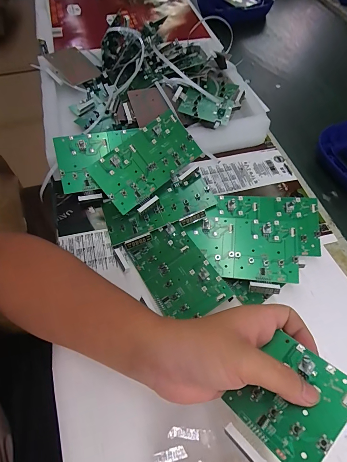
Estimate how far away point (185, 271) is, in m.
0.335
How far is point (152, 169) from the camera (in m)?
0.398
